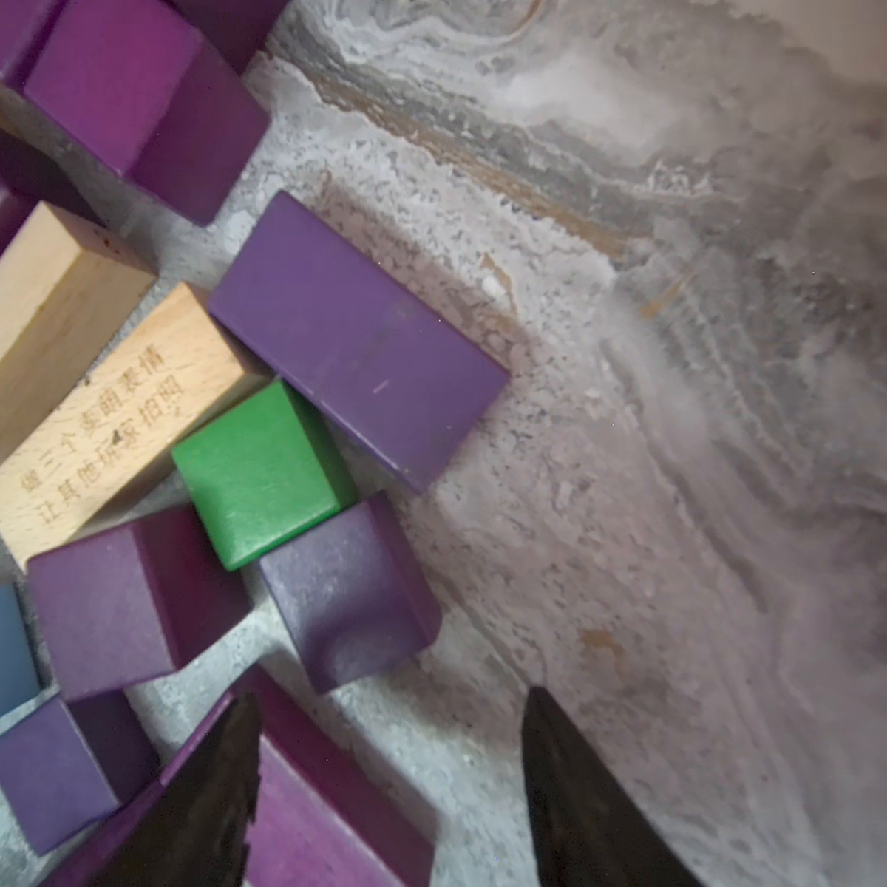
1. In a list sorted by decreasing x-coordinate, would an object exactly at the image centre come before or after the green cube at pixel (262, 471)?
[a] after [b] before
[b] before
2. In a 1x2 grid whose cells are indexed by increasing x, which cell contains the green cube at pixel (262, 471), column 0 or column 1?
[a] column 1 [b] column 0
[b] column 0
